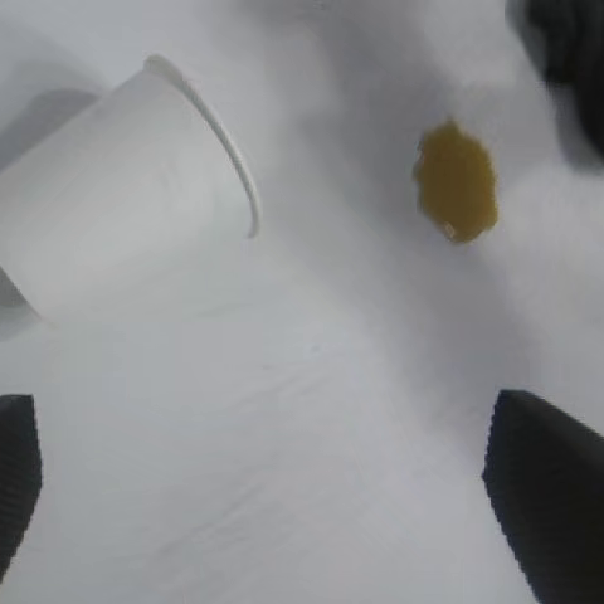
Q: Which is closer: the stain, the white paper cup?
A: The white paper cup is closest.
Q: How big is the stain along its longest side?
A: 5 cm, roughly.
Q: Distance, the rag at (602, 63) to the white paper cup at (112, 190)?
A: Best guess: 23 cm.
